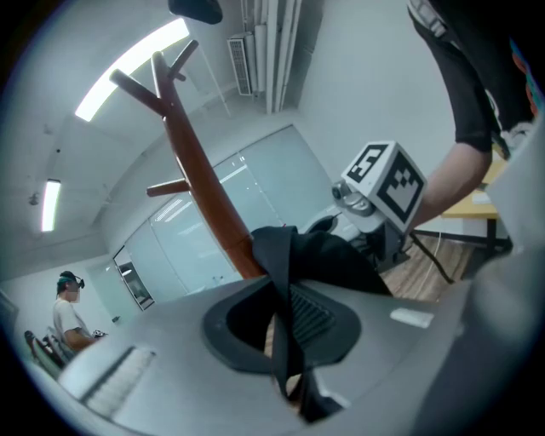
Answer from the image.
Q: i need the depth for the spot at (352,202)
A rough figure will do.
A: Approximately 14 centimetres.
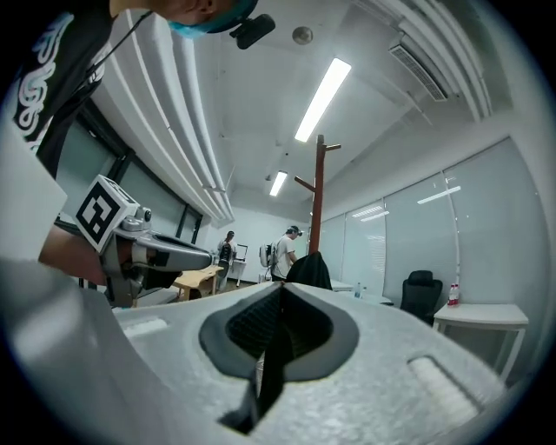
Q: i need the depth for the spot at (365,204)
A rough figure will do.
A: Approximately 243 centimetres.
